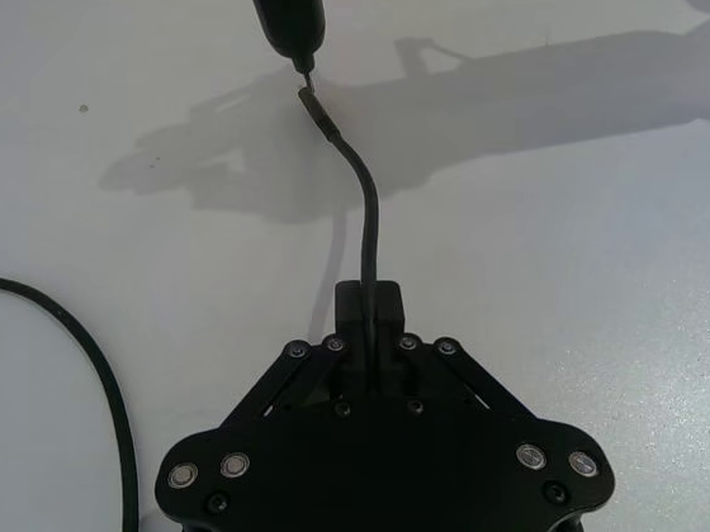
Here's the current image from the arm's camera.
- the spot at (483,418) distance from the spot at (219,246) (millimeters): 141
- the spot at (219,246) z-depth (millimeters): 211
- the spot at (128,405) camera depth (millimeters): 185
